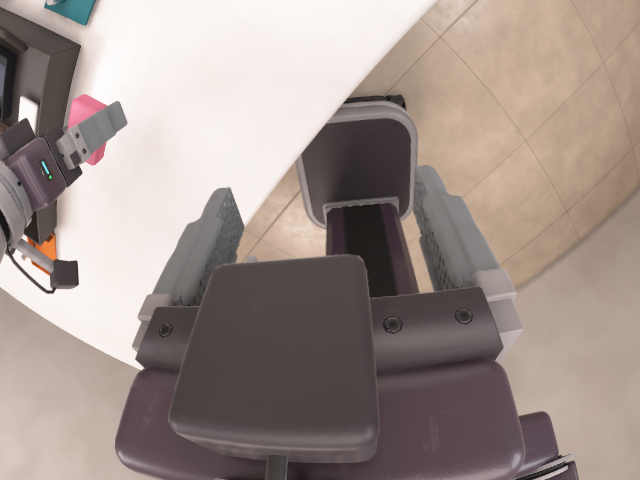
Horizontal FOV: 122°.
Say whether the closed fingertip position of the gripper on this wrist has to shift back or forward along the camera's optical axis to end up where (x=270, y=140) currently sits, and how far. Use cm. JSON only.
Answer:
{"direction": "forward", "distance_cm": 21.3}

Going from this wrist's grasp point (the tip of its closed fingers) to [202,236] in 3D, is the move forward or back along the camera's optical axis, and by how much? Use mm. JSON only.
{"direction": "back", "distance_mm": 34}

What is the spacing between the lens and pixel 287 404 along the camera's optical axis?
36mm

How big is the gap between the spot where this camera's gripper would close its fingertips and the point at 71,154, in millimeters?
204

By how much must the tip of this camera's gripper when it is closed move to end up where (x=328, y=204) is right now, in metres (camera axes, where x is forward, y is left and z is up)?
(0.876, -0.027, 0.100)

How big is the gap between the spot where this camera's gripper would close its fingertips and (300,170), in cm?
82.9

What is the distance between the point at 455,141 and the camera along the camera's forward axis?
3.626 ft

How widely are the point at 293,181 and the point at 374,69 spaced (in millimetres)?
570

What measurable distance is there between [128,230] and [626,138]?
2113mm

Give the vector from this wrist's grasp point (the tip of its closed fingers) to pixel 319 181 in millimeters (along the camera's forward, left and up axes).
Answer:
(825, 3, 170)

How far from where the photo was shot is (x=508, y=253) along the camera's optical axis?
4.956ft

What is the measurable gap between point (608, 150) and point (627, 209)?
1.642 feet

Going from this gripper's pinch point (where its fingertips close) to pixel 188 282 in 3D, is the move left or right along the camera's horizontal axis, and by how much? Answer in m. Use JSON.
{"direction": "left", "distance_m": 0.050}

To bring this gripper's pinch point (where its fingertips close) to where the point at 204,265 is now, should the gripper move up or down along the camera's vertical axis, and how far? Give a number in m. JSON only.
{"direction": "down", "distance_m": 0.032}

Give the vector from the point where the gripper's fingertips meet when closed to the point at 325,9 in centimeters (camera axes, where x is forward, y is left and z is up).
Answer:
(10.4, -0.4, 22.7)

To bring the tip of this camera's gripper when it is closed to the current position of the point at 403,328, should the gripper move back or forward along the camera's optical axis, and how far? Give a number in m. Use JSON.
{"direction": "back", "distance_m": 0.090}

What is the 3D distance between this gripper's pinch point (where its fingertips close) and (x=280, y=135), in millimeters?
241

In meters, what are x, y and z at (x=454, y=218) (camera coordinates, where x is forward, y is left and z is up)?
(0.107, -0.051, 0.008)

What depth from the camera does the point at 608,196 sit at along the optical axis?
119.3 cm

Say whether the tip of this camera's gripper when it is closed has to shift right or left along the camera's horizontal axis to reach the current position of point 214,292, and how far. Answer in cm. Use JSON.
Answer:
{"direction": "left", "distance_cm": 2.2}
